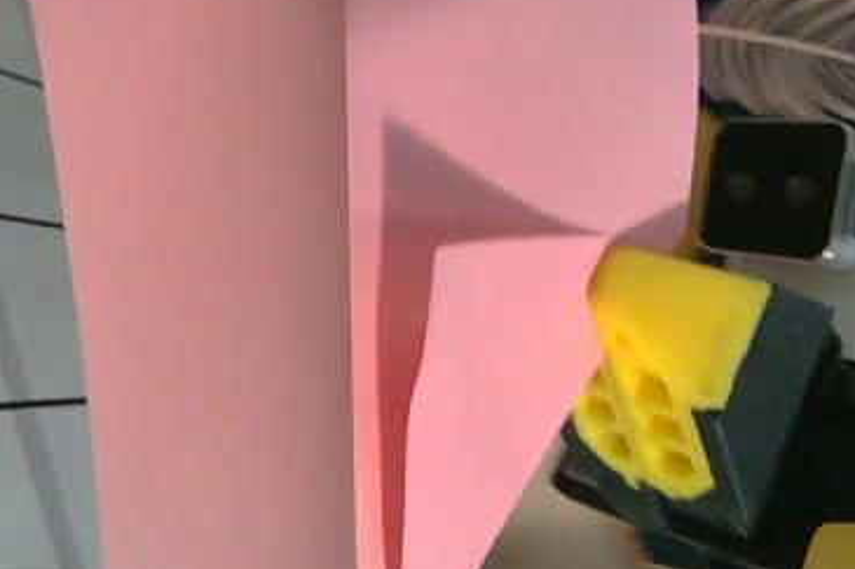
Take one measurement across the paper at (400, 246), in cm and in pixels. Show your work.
Physical size ~ 14.5 cm
Opposite edges: (76, 288), (682, 210)
Size in pixels = sqrt((682 - 76)**2 + (288 - 210)**2) = 611 px
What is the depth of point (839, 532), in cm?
8.9
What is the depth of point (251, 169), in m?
0.19
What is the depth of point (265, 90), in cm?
19.1
